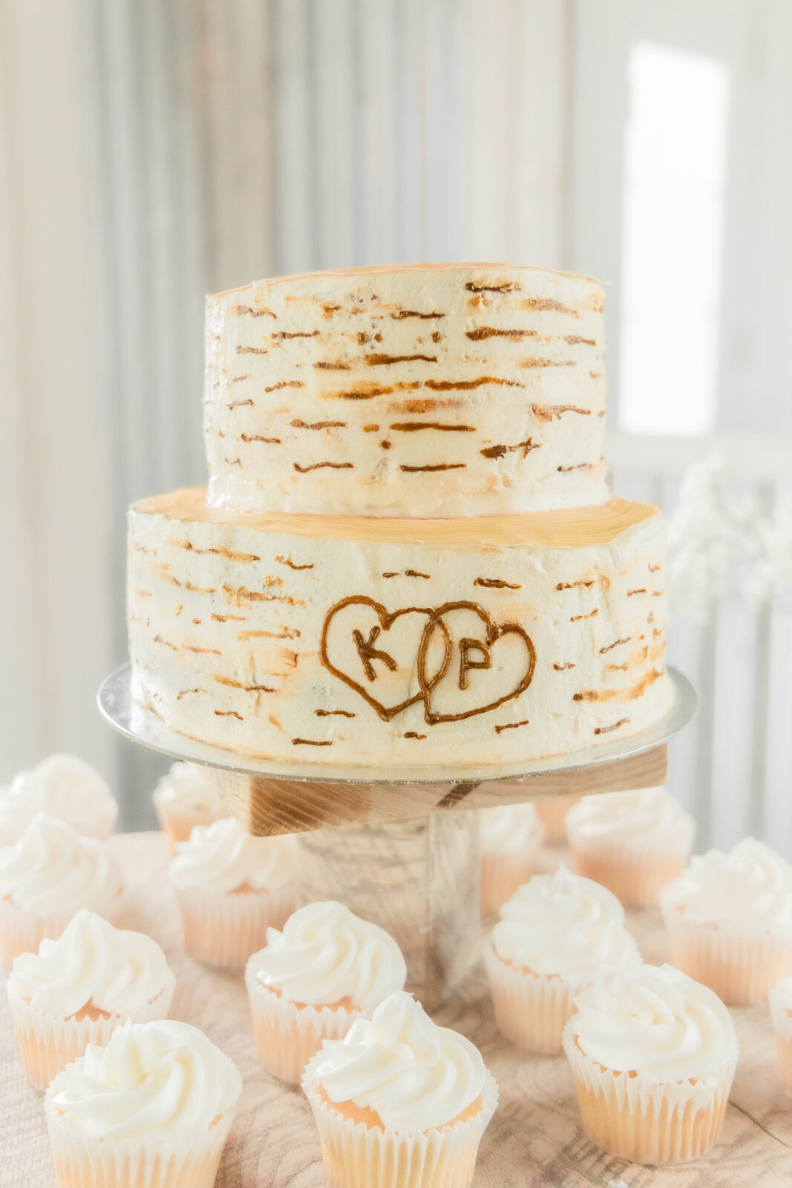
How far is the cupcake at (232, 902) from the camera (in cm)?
71.8
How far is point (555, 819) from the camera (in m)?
0.87
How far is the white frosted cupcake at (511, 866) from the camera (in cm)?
77.6
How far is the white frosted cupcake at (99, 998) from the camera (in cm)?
61.5
